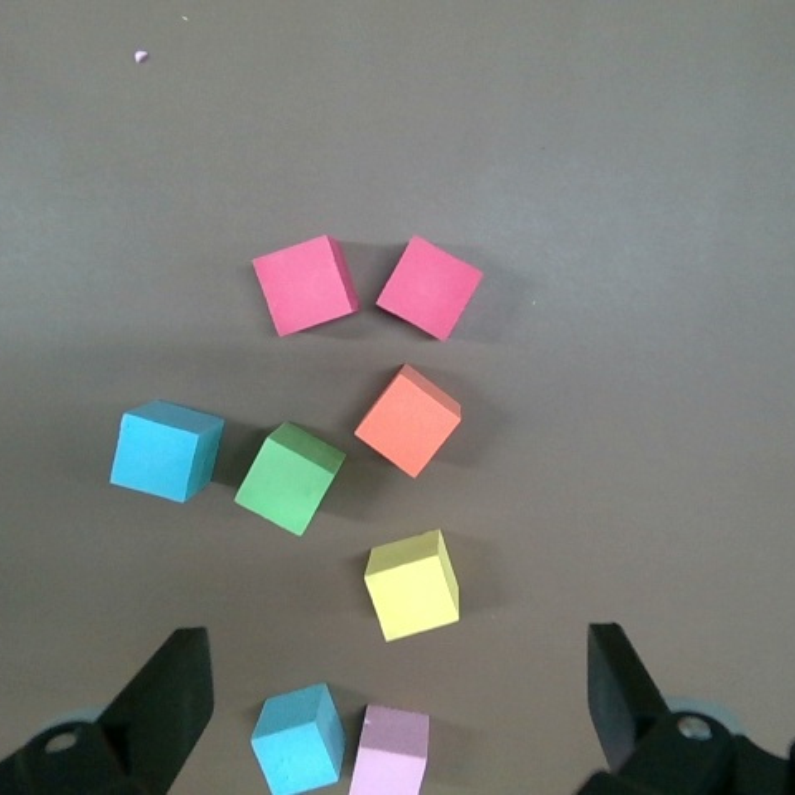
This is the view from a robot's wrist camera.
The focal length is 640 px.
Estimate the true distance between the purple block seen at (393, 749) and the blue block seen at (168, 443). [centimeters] Roughly 32.4 centimeters.
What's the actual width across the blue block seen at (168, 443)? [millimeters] Roughly 77 millimeters.
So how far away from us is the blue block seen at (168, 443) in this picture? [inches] Roughly 19.5 inches.
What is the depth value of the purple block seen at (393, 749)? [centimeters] Roughly 55.3 centimeters.
